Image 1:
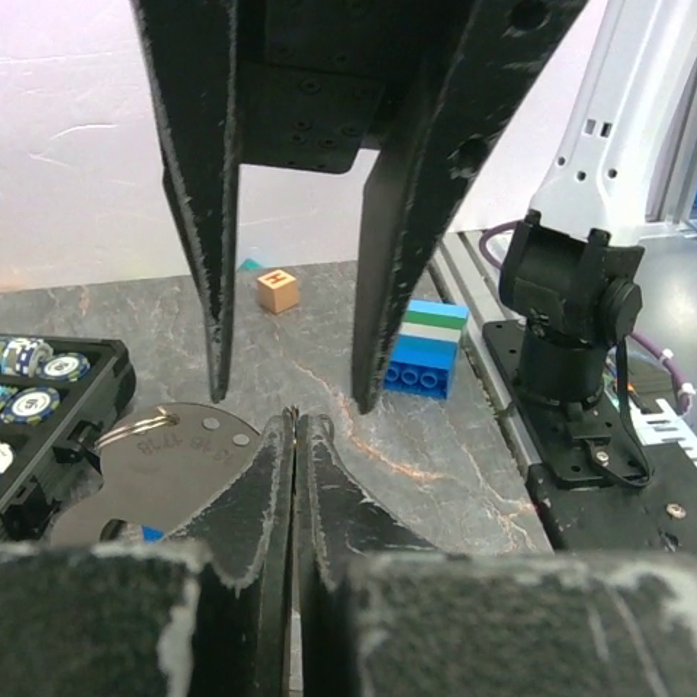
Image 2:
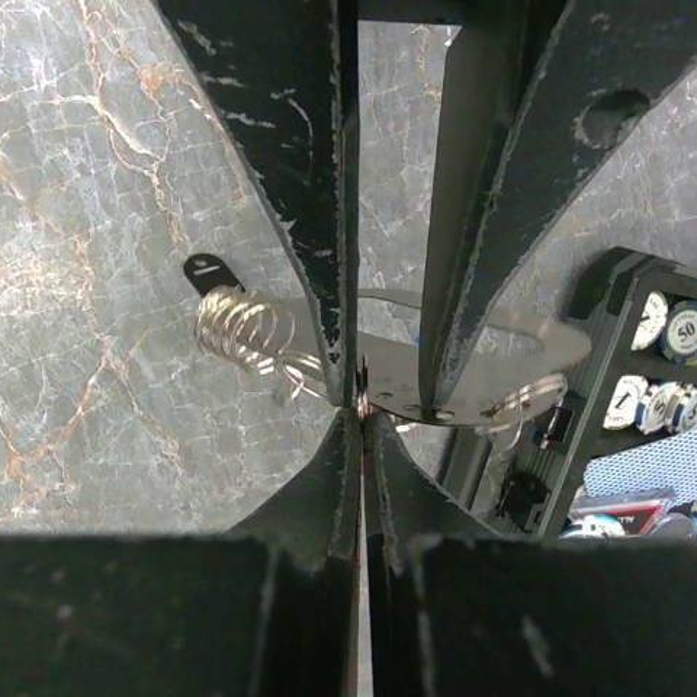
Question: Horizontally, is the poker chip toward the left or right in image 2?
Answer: right

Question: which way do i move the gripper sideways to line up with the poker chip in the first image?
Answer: left

